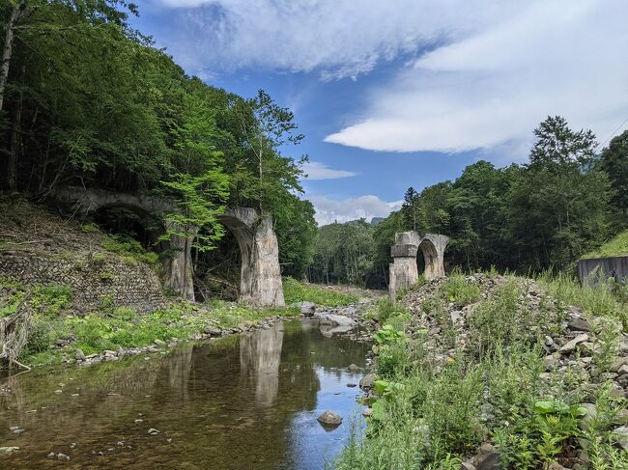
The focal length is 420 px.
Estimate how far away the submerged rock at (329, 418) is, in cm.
596.9
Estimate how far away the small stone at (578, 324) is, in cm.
695.3
